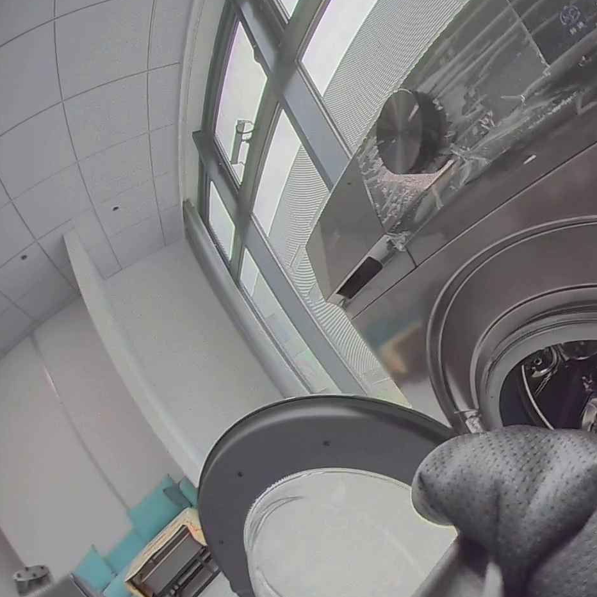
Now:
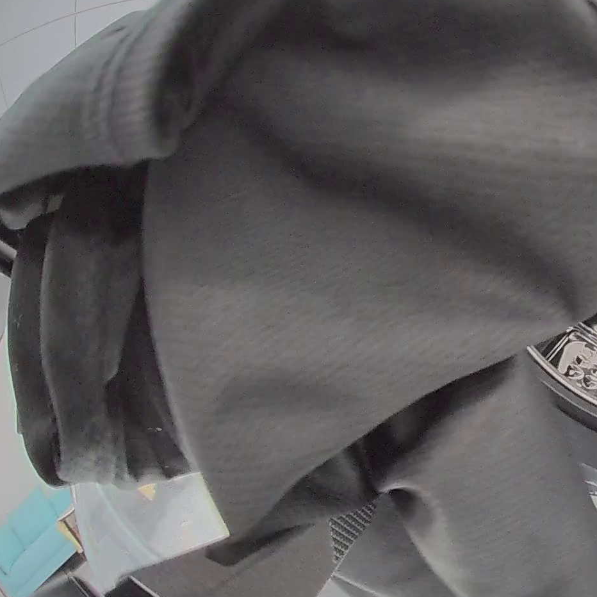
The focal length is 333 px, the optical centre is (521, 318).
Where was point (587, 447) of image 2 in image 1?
out of view
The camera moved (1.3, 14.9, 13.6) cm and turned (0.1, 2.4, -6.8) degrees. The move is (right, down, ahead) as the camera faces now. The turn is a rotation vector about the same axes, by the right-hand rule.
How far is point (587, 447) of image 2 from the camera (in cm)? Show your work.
In image 1: out of view, so can't triangulate
Estimated depth ≈ 26.4 cm
